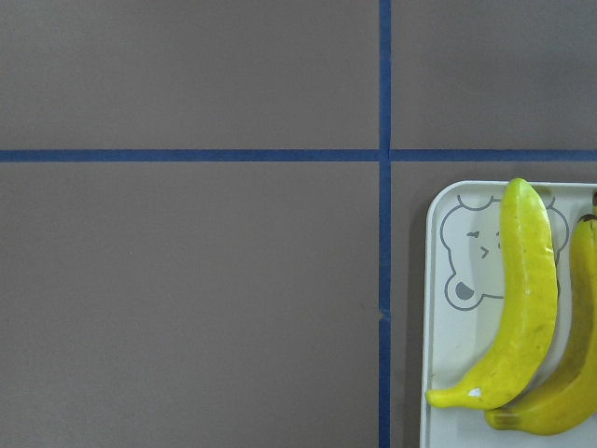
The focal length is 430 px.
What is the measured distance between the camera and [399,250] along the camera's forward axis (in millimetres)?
371

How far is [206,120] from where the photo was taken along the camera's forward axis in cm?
35.9

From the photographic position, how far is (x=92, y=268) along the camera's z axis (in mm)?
360

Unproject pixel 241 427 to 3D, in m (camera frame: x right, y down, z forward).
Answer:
(-0.049, 0.172, 0.370)

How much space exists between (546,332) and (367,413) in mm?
161

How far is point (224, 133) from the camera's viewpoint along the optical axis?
36.1 cm

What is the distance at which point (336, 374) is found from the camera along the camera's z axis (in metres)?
0.372

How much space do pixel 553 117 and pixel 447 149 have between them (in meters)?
0.097

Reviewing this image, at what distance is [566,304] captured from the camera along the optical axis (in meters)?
0.382

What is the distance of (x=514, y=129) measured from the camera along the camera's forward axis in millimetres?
371

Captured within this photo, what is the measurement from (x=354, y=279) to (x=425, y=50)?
202 mm

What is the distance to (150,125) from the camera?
35.8cm

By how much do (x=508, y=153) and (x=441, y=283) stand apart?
0.125 meters

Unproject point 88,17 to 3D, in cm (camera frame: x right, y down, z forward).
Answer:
(-17.2, -17.1, 35.2)

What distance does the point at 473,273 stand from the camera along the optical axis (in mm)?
374

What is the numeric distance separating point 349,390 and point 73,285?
0.249 meters

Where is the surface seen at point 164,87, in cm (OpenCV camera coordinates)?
(-11.0, -11.5, 35.7)

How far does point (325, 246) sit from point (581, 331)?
0.230 meters
